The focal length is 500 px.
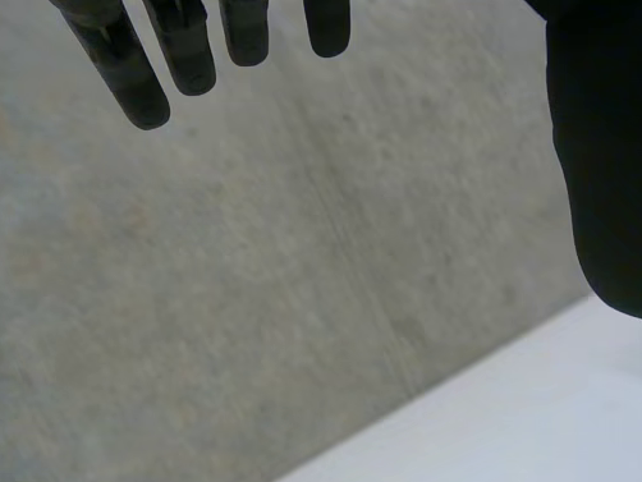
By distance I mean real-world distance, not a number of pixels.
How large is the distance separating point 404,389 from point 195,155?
45.6cm

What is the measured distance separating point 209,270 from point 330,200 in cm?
19.7

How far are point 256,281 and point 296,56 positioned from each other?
32.6cm

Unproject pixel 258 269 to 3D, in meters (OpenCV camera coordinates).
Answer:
(-0.086, 0.039, 0.706)

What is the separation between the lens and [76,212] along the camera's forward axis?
2.144 feet

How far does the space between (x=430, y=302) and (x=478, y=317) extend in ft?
0.29

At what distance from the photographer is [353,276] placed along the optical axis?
736 mm

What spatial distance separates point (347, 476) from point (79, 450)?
344 mm

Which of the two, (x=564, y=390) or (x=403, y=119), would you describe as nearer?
(x=564, y=390)

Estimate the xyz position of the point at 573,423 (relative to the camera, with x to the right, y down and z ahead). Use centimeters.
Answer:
(27.4, 19.9, 52.9)

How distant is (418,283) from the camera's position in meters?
0.76

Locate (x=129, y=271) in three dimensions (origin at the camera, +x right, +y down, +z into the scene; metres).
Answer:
(-0.250, 0.040, 0.668)

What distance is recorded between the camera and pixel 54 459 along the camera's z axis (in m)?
0.65

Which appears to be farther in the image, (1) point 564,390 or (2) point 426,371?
(2) point 426,371

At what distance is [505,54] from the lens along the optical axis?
2.604 feet

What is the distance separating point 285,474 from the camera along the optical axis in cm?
70.7

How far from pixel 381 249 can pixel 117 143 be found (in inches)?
15.41

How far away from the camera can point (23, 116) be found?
2.094 feet

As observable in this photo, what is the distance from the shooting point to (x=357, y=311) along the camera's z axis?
0.74 meters

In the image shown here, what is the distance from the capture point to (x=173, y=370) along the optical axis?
0.68 m
